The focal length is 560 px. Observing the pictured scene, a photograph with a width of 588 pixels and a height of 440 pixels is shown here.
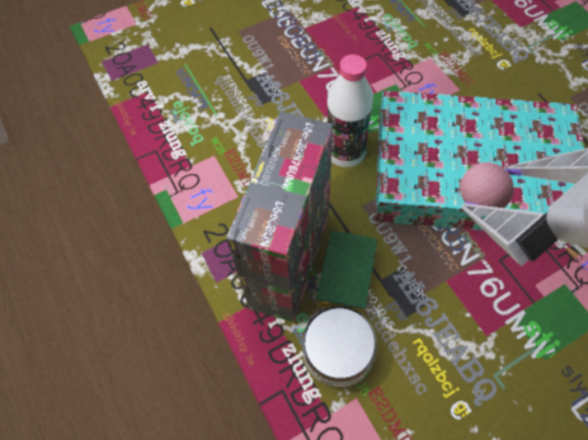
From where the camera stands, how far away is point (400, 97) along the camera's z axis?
2.514 ft

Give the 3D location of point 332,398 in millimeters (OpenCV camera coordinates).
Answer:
(44, 201, 641)

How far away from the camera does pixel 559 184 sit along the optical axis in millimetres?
694

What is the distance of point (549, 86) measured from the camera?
837mm

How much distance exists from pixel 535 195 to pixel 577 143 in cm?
10.8

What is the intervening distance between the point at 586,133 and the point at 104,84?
0.727 metres

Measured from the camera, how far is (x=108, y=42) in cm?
90.4

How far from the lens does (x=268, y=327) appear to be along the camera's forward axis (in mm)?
681

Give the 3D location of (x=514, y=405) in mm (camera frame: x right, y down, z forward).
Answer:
(249, 208, 629)

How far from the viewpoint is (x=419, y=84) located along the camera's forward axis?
0.846 m

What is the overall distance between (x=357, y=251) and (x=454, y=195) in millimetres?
141

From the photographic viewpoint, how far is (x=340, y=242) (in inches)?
27.22

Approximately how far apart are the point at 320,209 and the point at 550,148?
32.7cm

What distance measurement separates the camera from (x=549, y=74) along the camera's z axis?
848 millimetres

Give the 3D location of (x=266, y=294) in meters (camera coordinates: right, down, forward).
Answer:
(-0.030, 0.081, 0.620)

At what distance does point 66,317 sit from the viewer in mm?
1575
